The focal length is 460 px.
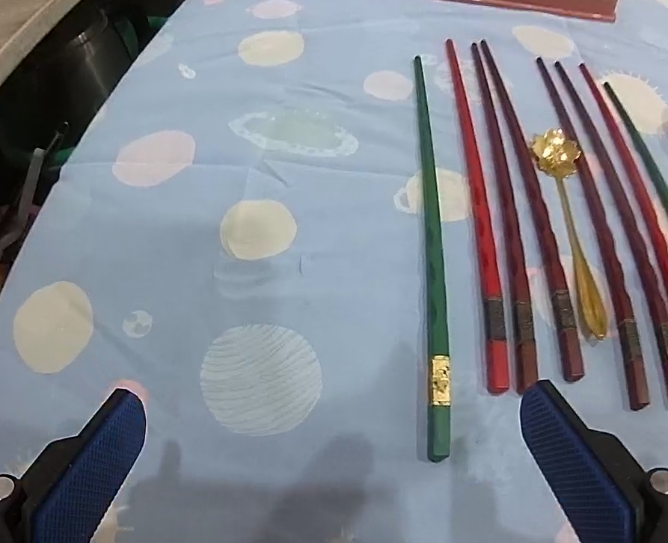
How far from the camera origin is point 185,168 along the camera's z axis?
0.232m

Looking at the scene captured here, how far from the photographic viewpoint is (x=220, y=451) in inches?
6.26

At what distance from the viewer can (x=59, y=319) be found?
18.7 centimetres

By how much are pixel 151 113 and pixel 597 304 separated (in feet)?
0.879

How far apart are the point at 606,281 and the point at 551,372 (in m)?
0.057

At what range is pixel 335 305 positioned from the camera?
0.189 m

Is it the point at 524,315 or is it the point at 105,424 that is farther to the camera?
the point at 524,315

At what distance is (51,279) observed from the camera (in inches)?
7.82

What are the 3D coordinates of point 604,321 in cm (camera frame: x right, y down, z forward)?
(11.8, 2.3, 17.5)

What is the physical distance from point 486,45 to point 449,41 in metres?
0.027

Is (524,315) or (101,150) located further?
(101,150)

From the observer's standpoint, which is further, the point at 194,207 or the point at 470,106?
the point at 470,106

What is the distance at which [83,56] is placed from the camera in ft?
1.481

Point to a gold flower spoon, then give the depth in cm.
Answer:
[566, 215], 20.8 cm

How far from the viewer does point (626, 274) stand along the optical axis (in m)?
0.191

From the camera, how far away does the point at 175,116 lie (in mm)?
254

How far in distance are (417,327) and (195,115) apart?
0.178 m

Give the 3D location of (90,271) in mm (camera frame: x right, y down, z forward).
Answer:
(-117, 1, 200)
